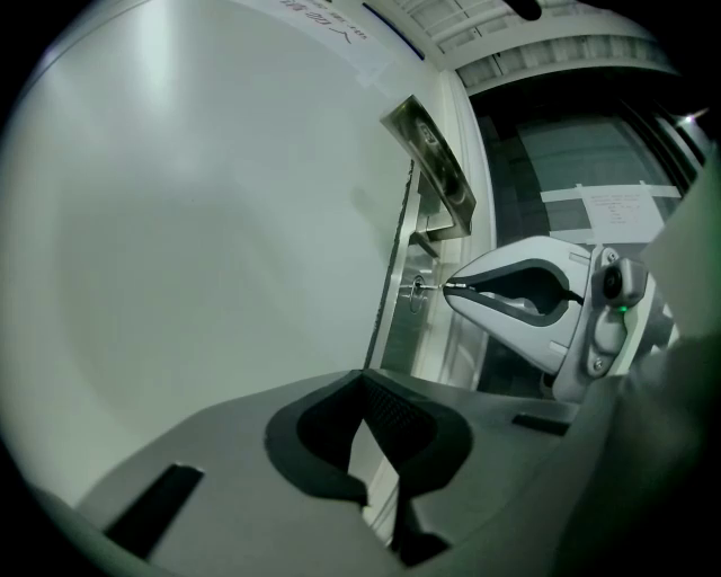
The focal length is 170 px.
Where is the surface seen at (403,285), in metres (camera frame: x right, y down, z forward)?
(0.039, -0.002, 0.153)

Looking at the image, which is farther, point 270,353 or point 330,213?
point 330,213

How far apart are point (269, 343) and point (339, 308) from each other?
5.3cm

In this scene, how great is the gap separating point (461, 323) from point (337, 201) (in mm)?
199

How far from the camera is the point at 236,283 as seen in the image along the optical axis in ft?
0.26

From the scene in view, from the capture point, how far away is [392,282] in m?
0.15

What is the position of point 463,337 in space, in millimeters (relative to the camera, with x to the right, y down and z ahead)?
(133, 65, 197)

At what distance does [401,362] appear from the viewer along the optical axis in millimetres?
158

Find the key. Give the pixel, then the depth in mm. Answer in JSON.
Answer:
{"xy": [424, 286], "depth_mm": 173}

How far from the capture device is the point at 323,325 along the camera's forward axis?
4.49 inches

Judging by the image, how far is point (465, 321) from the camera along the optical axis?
20.3 centimetres

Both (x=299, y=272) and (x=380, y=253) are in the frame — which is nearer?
(x=299, y=272)

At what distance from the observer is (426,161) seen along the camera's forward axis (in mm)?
97

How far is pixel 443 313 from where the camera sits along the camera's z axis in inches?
7.49

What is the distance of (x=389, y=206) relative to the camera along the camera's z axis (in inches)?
6.09

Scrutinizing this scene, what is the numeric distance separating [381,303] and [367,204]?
87mm

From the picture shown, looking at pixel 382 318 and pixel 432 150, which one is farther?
pixel 382 318

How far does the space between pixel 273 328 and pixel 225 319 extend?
2.7cm
